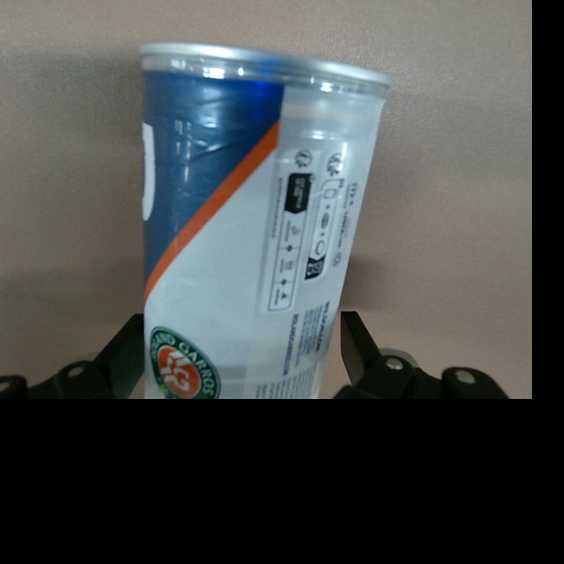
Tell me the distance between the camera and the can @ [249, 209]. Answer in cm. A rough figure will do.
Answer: It's 9 cm away.
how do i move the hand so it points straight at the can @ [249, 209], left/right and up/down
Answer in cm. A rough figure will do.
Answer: Just 1 cm to the right and 7 cm up.
